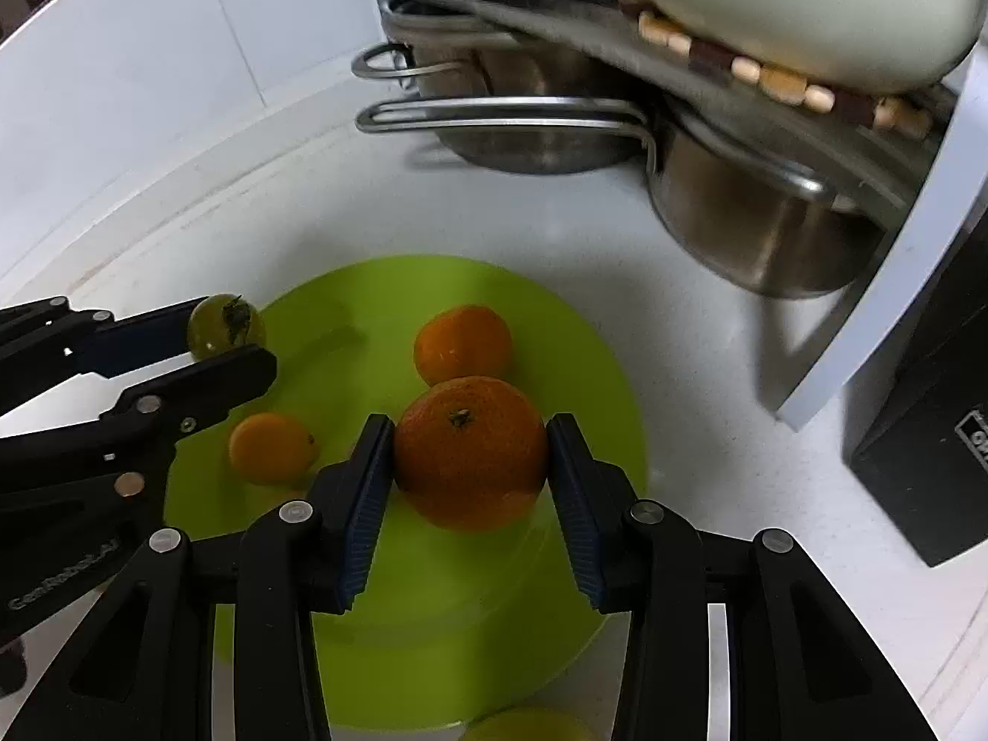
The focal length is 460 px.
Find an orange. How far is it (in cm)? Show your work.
Location: (469, 446)
Endpoints: (394, 453), (547, 453)
Apparent size = 547 - 394 = 153 px
True size ≈ 3.6 cm
Distance from the camera = focal length × true size / apparent size = 460 × 3.6 / 153 = 10.8 cm
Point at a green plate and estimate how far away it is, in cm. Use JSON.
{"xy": [461, 627], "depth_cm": 13.4}
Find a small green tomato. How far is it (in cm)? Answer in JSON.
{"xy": [223, 323], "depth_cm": 13.2}
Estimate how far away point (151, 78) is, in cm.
27.9
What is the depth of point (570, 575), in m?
0.136
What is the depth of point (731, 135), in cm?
16.0
